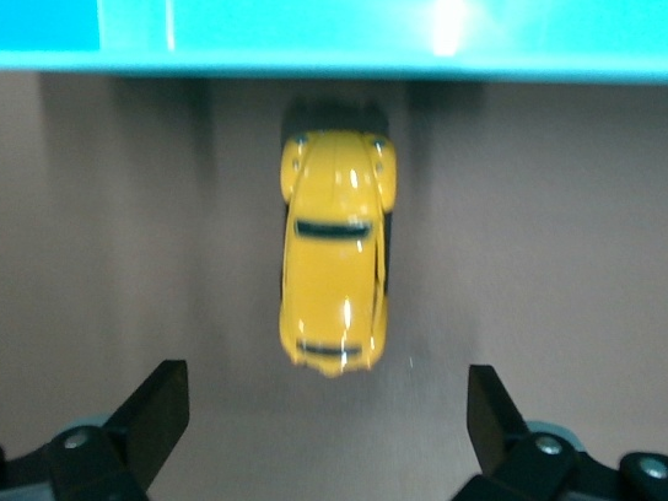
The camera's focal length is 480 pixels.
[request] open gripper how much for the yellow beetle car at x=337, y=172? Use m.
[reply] 0.041
